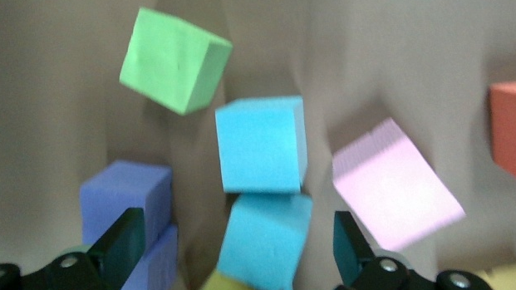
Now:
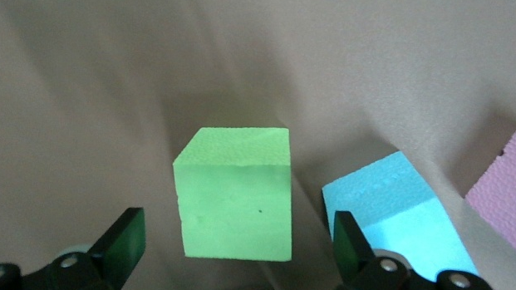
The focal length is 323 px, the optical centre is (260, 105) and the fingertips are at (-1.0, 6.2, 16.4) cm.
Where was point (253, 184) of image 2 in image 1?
[182, 45]
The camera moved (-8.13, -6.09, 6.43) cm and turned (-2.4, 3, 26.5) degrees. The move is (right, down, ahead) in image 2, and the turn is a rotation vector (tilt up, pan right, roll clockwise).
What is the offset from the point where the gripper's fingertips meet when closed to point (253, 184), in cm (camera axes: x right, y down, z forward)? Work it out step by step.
Match in image 1: (182, 45)
Lens distortion: small
Corrected for the turn = (182, 45) rotated by (2.4, -3, -26.5) degrees = (142, 76)
Shift in x = 142 - 253 = -111 px
Pixels from centre = 142 - 260 = -118 px
Depth = (focal length · move right - pixels from centre · move ahead) / shift = (323 · (-8.13) - (-118) · 6.43) / (-111) = (-2625.99 - (-758.74)) / (-111) = -1867.25 / (-111) = 16.8 cm
Right of the camera = (x - centre x) · depth / focal length = (253 - 260) · 16.8 / 323 = -0.4 cm
Down from the camera = (y - centre y) · depth / focal length = (184 - 105) · 16.8 / 323 = 4.1 cm
Offset = (right, down, depth) - fingertips = (-0.4, 4.1, 16.8) - (-1.0, 6.2, 16.4) = (0.6, -2.1, 0.4) cm
Would closing now pinch that exact spot? no
